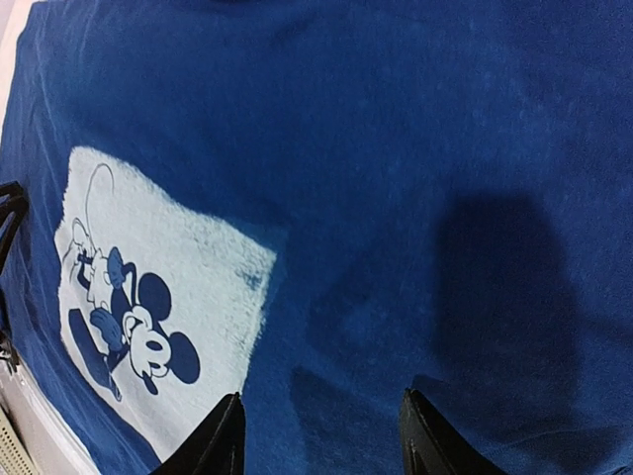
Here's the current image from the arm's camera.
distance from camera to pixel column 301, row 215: 4.5 inches.
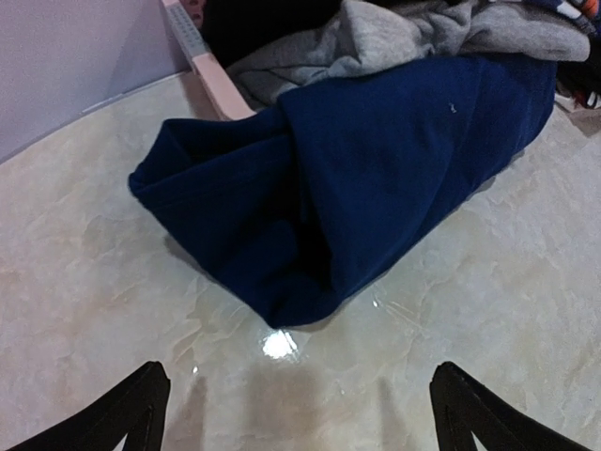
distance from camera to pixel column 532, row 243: 7.8 inches.
